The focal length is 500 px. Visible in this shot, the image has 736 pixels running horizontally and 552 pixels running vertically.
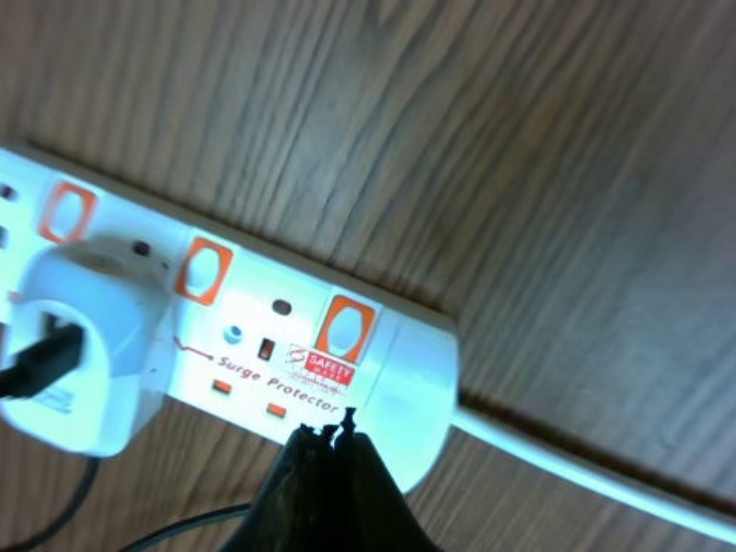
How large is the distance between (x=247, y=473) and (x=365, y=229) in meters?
0.125

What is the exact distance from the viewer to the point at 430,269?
7.43 inches

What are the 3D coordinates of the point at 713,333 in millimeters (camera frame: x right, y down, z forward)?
(124, 21, 185)

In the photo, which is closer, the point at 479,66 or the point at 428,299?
the point at 479,66

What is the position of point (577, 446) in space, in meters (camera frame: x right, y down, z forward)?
(0.083, 0.068, 0.203)

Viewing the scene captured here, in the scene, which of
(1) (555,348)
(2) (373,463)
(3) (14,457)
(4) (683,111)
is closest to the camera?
(2) (373,463)

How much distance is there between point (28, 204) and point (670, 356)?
24.1 cm

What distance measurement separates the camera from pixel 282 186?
0.185 metres

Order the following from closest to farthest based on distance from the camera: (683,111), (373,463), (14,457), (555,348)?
(373,463) → (683,111) → (555,348) → (14,457)

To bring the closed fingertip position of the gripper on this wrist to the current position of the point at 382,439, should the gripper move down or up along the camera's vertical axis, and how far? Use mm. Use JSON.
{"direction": "down", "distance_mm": 25}

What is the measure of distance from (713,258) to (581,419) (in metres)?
0.075

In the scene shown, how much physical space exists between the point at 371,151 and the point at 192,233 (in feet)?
0.231

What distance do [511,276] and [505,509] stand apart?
0.339ft

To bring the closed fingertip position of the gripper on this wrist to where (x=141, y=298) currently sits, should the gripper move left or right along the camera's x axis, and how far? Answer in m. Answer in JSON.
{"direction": "left", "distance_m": 0.064}

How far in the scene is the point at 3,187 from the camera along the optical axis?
171 mm

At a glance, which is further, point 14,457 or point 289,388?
point 14,457

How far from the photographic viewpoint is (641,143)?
0.170 meters

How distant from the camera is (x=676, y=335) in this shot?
0.186 meters

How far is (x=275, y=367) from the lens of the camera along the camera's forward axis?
0.585 ft

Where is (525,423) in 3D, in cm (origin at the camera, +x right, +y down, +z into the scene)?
(6.3, 5.9, 20.2)

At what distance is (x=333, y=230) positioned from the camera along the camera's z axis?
0.188 m

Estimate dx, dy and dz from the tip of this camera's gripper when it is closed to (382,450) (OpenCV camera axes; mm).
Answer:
(10, 30, 90)

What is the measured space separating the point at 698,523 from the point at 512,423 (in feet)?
0.253

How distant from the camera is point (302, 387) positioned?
180 mm

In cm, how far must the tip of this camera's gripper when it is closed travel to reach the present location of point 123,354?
8.7

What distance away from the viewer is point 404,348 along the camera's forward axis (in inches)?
6.81

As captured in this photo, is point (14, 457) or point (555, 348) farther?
point (14, 457)
